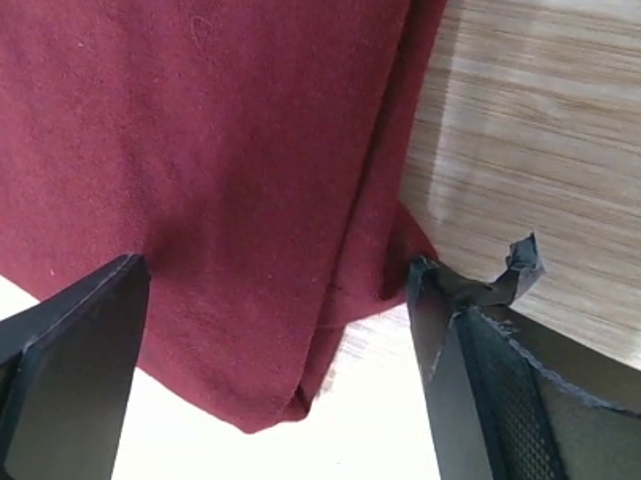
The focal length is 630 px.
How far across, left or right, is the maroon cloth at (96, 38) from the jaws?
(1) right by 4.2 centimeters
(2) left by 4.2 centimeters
2
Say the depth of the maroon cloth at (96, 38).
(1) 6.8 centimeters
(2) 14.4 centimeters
2
